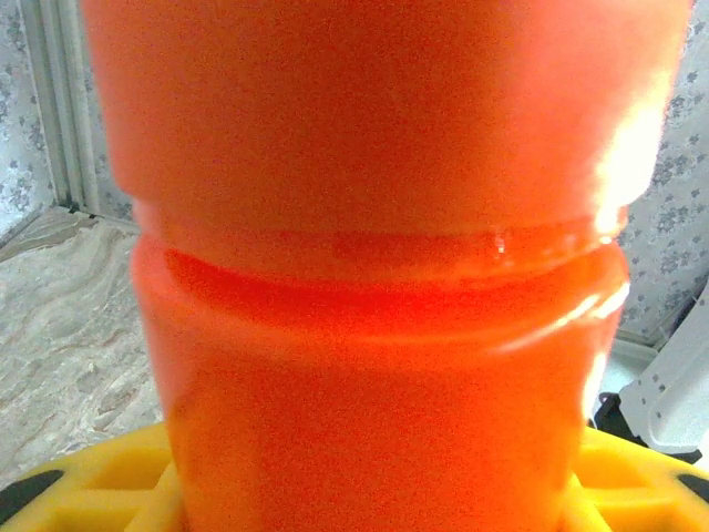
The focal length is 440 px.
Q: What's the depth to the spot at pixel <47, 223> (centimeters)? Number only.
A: 59.7
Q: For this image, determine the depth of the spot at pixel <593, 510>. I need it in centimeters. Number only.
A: 5.7
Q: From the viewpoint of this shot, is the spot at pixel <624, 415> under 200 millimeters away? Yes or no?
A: No.
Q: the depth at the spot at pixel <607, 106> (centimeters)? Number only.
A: 4.5
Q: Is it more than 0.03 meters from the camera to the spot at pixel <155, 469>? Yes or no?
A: Yes.
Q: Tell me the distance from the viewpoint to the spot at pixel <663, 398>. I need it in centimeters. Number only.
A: 38.2
